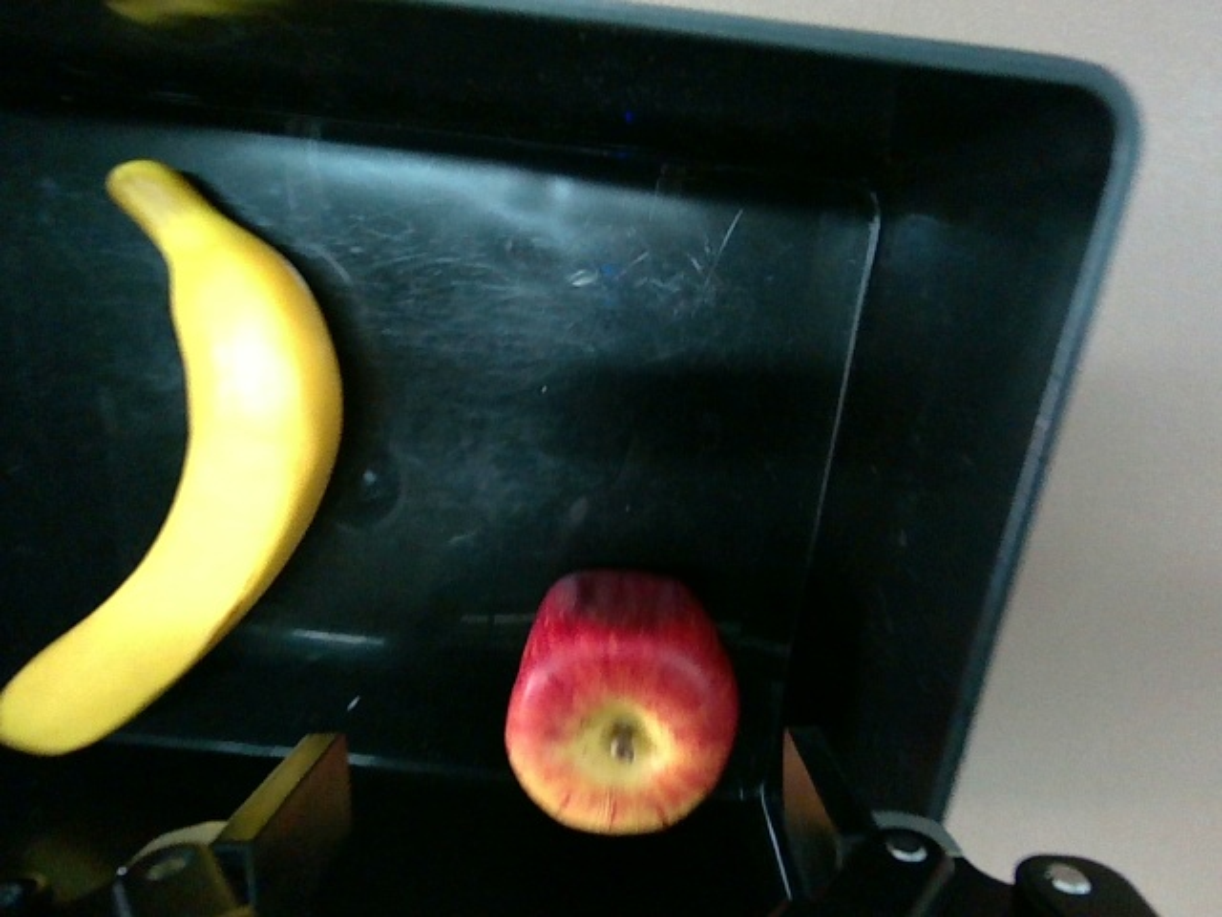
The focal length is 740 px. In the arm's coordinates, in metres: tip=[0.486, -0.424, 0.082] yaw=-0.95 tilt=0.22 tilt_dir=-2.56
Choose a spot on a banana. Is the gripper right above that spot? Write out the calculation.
Banana: pixel (264, 400)
Where the gripper would land: (578, 667)
Gap right in the image: about -0.085 m
Gap up in the image: about 0.067 m
Image right, in the arm's axes = (cos(yaw), sin(yaw)) = (cos(-0.95), sin(-0.95)) = (0.582, -0.813)
Image up, in the arm's axes = (-sin(yaw), cos(yaw)) = (0.813, 0.582)
Move = gap right * image right + gap up * image up = -0.085 * (0.582, -0.813) + 0.067 * (0.813, 0.582) = (0.005, 0.108) m
New position = tip + move = (0.486, -0.424) + (0.005, 0.108) = (0.491, -0.316) m
Distance to move = sqrt(0.005^2 + 0.108^2) = 0.108 m
Lined up (within 0.02 m)? 0.108 >= 0.02, so no
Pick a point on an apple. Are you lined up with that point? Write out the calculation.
Apple: pixel (621, 725)
Where the gripper would land: (578, 667)
Gap right in the image: about 0.011 m
Gap up in the image: about -0.015 m
Image right, in the arm's axes = (cos(yaw), sin(yaw)) = (cos(-0.95), sin(-0.95)) = (0.582, -0.813)
Image up, in the arm's axes = (-sin(yaw), cos(yaw)) = (0.813, 0.582)
Move = gap right * image right + gap up * image up = 0.011 * (0.582, -0.813) + (-0.015) * (0.813, 0.582) = (-0.006, -0.018) m
New position = tip + move = (0.486, -0.424) + (-0.006, -0.018) = (0.480, -0.442) m
Distance to move = sqrt((-0.006)^2 + (-0.018)^2) = 0.019 m
Lined up (within 0.02 m)? 0.019 < 0.02, so yes
